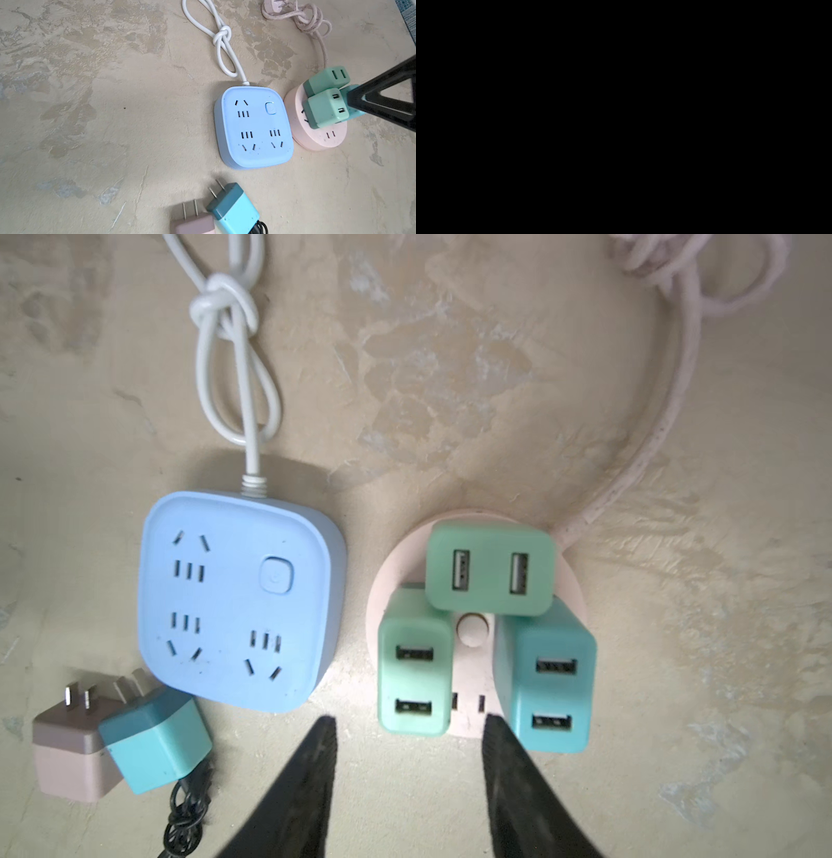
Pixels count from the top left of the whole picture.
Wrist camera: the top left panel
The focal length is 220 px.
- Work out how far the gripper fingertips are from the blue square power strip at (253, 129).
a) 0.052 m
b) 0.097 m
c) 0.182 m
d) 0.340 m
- c
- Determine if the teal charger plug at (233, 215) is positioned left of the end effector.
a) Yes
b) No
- b
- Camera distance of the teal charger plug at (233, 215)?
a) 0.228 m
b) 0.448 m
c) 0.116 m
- a
